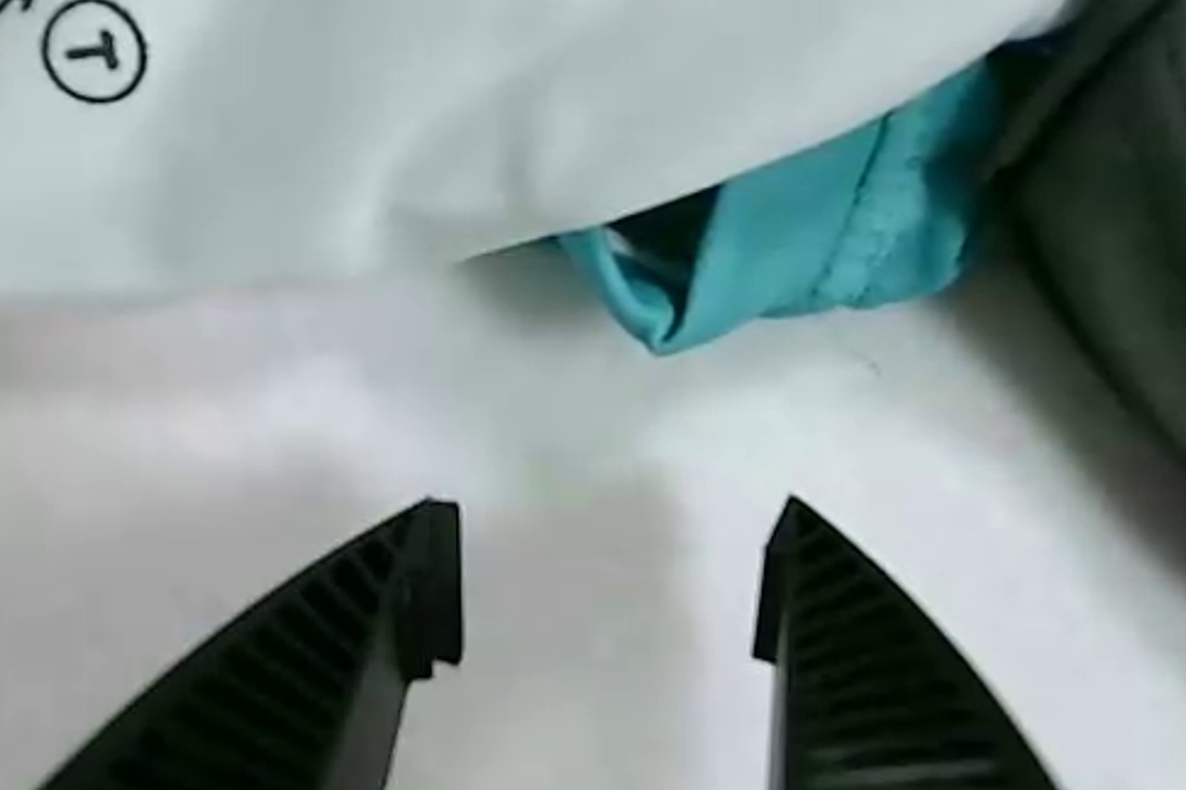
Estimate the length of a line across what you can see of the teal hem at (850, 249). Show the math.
Real span ≈ 2.3 cm
Endpoints: (807, 148), (875, 305)
Span in the image = √((875 - 807)² + (305 - 148)²) = 171 px
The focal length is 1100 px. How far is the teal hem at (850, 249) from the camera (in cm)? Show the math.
Distance from the camera = focal length × real span / span in the image = 1100 × 2.3 / 171 = 14.8 cm
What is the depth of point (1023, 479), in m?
0.14
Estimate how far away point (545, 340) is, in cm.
14.5
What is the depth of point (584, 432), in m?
0.14
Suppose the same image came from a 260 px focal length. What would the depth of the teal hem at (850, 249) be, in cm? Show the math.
Distance from the camera = focal length × real span / span in the image = 260 × 2.3 / 171 = 3.5 cm
